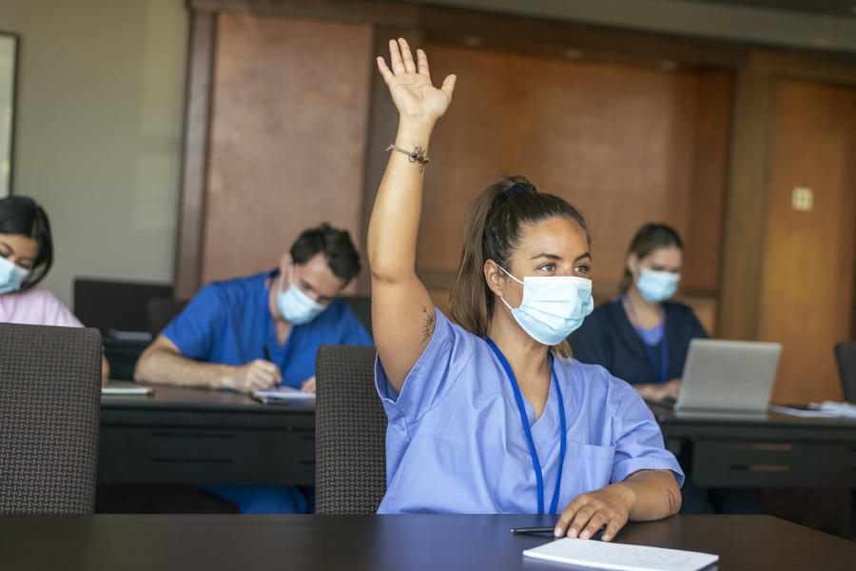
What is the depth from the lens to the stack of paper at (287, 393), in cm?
287.5
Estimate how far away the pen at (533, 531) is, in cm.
138.4
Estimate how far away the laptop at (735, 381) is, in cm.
321.3
